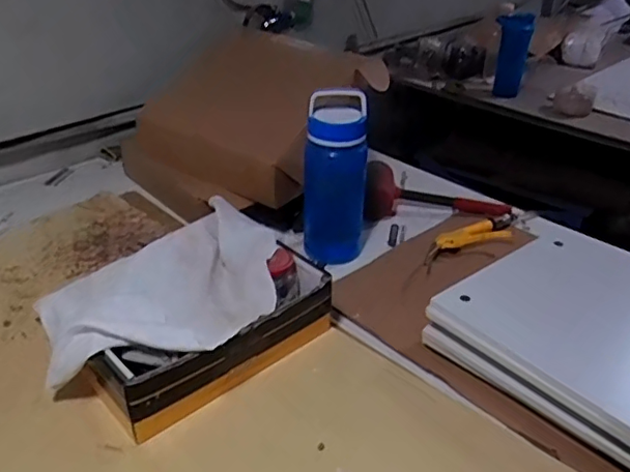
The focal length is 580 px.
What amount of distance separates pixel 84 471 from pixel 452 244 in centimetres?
68.5

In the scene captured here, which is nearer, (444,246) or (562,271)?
(562,271)

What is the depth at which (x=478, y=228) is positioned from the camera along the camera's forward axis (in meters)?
1.081

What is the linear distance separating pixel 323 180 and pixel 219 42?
375 mm

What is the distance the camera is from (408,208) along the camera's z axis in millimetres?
1186

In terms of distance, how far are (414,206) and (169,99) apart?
0.529 metres

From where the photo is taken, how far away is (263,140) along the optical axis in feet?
3.431

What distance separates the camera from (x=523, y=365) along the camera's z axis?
0.689 m

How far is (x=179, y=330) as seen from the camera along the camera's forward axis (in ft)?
2.164

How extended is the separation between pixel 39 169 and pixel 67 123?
0.386ft

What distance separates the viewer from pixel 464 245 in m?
1.047

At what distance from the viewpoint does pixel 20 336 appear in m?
0.815

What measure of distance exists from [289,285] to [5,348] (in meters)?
0.399

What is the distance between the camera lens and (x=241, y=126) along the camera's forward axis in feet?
3.511

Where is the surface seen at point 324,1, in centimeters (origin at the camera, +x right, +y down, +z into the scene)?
(3.1, -72.9, 180.4)

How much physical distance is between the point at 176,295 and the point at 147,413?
16.3 cm

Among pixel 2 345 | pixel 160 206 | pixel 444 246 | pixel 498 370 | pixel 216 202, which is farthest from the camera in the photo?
pixel 160 206

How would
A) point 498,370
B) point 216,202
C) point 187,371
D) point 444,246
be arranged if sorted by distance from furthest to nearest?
point 444,246 → point 216,202 → point 498,370 → point 187,371

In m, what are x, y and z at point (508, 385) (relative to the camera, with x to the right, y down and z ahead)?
(0.242, 0.188, 0.726)

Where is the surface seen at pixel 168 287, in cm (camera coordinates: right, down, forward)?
(-19.0, 6.7, 75.4)

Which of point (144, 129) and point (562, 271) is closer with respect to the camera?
point (562, 271)

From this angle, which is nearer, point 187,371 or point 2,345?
point 187,371

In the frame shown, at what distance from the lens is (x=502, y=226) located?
1.112m
